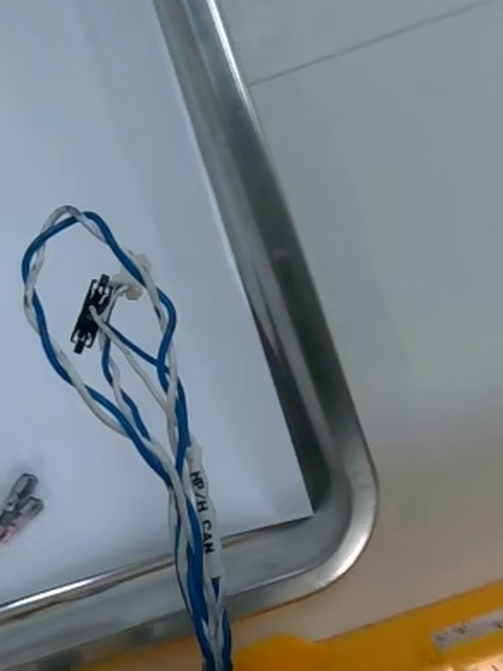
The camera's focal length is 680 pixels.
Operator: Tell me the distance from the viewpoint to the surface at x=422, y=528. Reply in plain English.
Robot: Somewhere near 27.9cm.
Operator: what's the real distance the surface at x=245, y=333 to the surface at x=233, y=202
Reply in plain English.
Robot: I'd say 4.9cm.
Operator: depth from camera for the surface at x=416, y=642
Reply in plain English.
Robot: That's 24.3cm.
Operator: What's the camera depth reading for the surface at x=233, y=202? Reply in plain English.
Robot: Looks like 25.4cm.
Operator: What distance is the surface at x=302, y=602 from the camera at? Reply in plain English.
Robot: Looks like 27.8cm.
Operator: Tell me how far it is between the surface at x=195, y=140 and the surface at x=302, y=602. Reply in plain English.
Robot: Somewhere around 19.0cm.
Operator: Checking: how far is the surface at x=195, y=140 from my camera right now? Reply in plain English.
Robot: It's about 25.8cm away.
